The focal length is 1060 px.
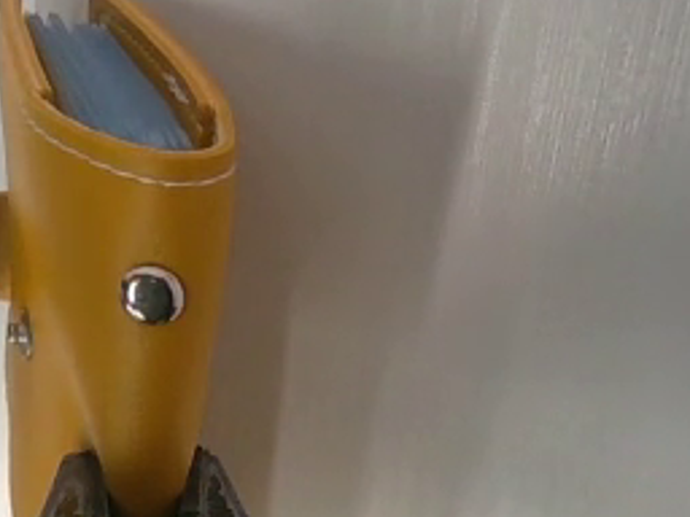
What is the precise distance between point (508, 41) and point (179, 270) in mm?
53

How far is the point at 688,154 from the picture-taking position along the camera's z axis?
0.419 feet

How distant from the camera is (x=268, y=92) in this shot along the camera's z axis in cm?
15.5

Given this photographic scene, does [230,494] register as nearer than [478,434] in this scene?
Yes

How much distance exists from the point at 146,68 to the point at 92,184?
0.035 metres

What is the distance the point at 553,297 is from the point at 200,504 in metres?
0.053

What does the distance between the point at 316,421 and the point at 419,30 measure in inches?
2.39

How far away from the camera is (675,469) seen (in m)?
0.137

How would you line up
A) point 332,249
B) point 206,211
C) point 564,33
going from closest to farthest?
point 206,211, point 564,33, point 332,249

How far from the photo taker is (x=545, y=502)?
147mm

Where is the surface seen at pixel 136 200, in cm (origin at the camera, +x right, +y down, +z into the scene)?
(-2.1, -0.6, 10.5)

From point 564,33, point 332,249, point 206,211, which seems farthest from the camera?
point 332,249

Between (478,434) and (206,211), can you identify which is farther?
(478,434)

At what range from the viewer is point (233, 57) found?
15.6cm

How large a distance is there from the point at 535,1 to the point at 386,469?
0.228ft

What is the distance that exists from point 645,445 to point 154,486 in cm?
6.2

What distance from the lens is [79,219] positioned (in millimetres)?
110

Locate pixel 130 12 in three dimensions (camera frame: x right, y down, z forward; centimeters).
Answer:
(-3.0, -3.5, 14.8)

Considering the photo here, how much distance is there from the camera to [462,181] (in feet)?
0.468

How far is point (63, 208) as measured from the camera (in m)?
0.113

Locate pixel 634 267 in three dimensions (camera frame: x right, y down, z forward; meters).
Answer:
(0.034, 0.001, 0.134)

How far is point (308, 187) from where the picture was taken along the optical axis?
0.508ft
